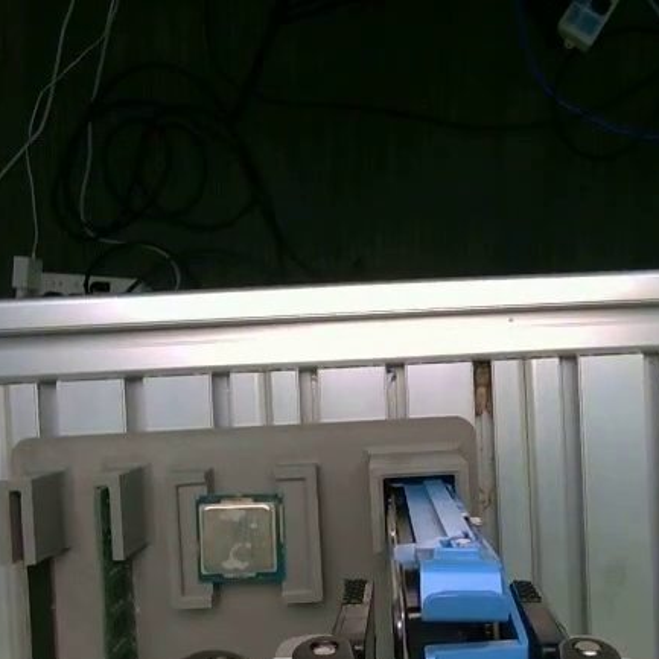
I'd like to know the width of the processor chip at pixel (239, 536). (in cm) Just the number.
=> 3.6
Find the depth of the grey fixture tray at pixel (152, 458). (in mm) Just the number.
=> 263
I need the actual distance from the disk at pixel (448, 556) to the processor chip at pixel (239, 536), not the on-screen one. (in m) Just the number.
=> 0.145
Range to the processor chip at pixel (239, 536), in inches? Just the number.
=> 9.9
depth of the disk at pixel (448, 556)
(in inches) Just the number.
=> 5.3
